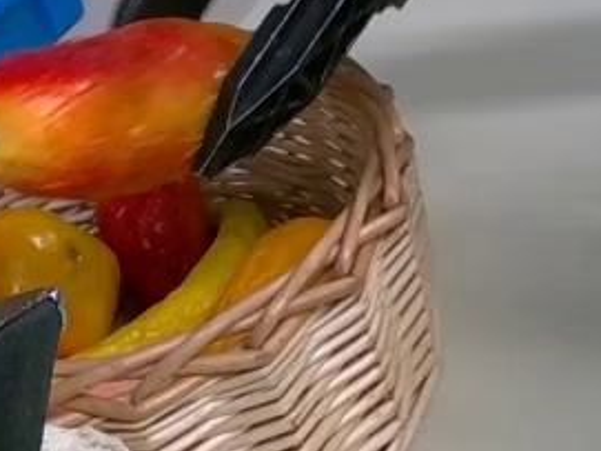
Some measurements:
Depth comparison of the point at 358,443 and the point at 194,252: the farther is the point at 194,252.
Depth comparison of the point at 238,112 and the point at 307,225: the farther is the point at 307,225.
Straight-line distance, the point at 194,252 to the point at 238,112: 13.1 centimetres.
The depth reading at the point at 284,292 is 24.0 centimetres.
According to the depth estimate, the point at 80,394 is 22.9 centimetres from the camera.
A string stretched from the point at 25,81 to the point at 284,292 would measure 8.8 centimetres.
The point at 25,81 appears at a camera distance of 22.9 centimetres.
